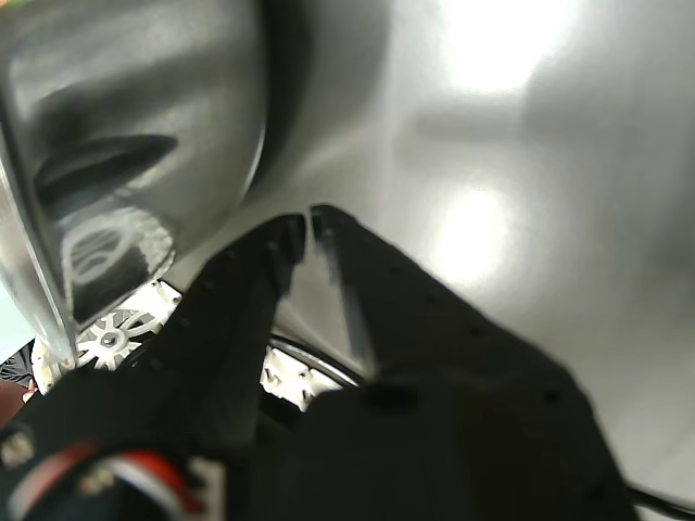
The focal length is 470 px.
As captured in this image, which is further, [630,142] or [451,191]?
[451,191]

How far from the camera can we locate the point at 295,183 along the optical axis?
0.178 meters

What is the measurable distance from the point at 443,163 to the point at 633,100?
63mm

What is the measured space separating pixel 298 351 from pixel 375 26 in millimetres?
166

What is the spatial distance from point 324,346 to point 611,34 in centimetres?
18.7

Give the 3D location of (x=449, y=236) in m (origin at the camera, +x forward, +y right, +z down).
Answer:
(0.149, 0.036, -0.009)

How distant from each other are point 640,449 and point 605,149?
125 millimetres

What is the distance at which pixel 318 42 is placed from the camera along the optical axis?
0.442 ft

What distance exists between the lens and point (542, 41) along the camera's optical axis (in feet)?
0.313

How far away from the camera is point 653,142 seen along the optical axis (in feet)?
0.298

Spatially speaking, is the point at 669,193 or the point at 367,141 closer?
the point at 669,193

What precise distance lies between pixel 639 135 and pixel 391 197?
0.085 m

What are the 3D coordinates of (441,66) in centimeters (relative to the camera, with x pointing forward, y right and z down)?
(11.7, 2.9, -5.4)

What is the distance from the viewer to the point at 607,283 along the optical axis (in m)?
0.121

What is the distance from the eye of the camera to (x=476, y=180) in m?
0.132

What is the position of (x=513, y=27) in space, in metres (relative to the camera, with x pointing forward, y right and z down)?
(0.098, 0.044, -0.059)

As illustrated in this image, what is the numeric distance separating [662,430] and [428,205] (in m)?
0.127

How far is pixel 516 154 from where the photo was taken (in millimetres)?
119

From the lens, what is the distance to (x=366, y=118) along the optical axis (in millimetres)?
142

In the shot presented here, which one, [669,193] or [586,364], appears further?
[586,364]

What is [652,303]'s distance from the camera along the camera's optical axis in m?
0.113
